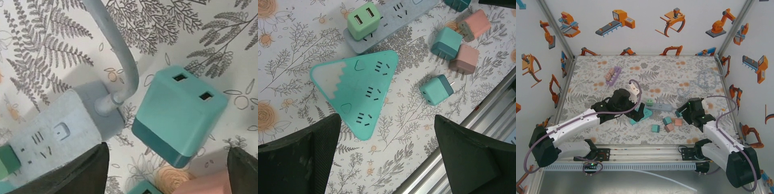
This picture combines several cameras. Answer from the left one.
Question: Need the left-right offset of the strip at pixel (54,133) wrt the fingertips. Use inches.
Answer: left 3.4

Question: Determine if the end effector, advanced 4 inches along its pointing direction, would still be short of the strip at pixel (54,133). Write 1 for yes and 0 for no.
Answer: 0

